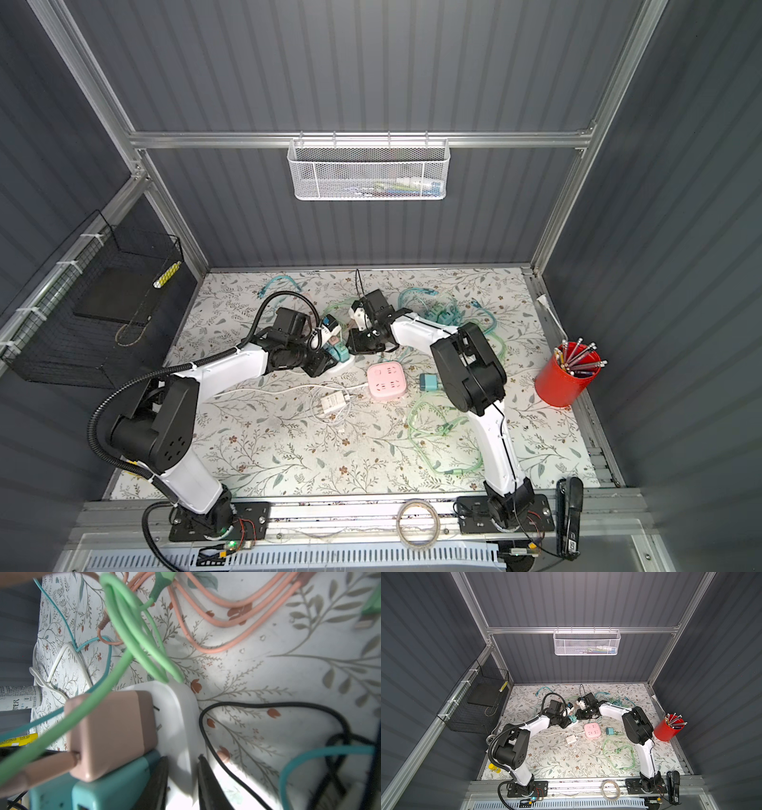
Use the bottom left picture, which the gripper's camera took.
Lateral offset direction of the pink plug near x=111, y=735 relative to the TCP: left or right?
left
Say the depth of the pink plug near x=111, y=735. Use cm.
7.3 centimeters
